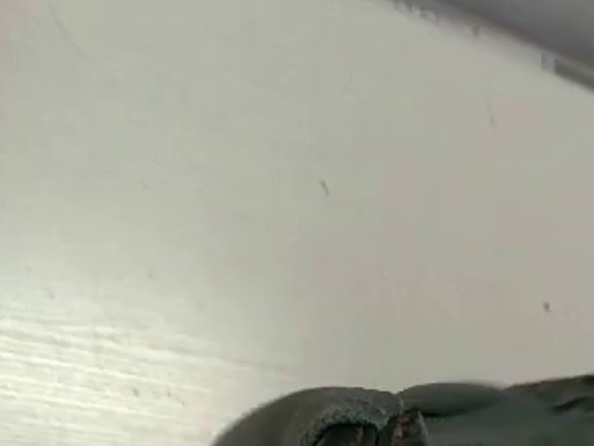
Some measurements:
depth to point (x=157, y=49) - 563 millimeters
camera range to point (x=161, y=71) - 559 millimeters
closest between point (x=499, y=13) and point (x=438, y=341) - Point (x=438, y=341)
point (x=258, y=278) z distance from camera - 536 millimeters
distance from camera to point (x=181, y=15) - 580 millimeters
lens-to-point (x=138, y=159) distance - 533 millimeters
